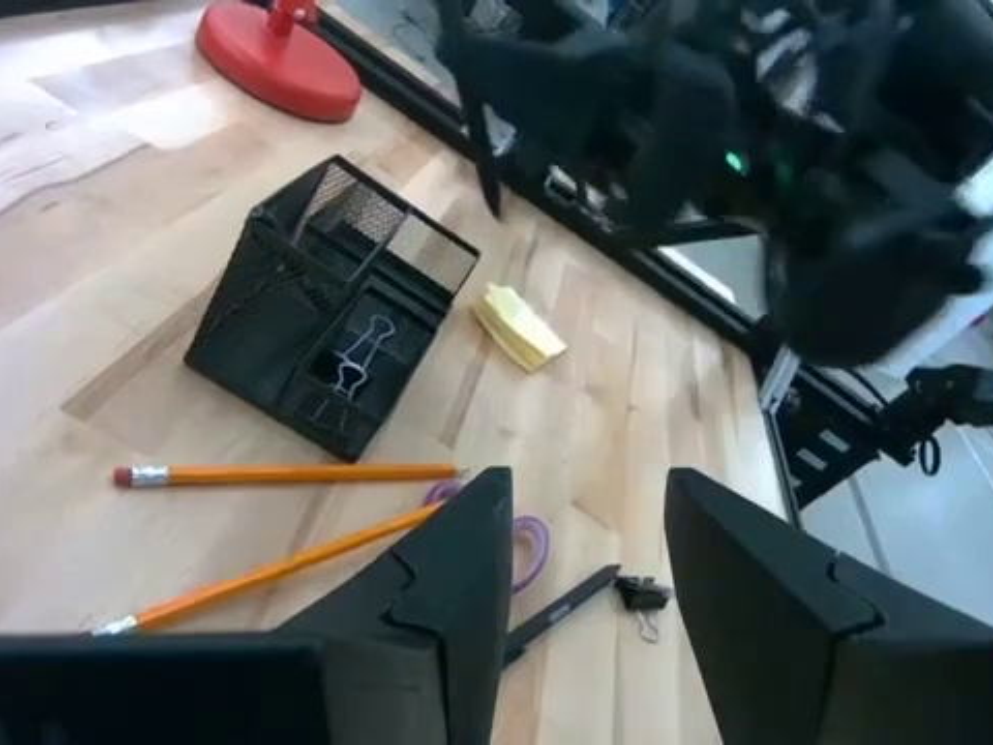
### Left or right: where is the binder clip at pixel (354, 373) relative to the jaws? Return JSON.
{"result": "left"}

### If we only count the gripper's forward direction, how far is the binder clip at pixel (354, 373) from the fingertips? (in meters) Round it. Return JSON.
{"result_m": 0.25}

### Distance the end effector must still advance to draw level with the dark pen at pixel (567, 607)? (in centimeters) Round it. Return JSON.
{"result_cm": 18}

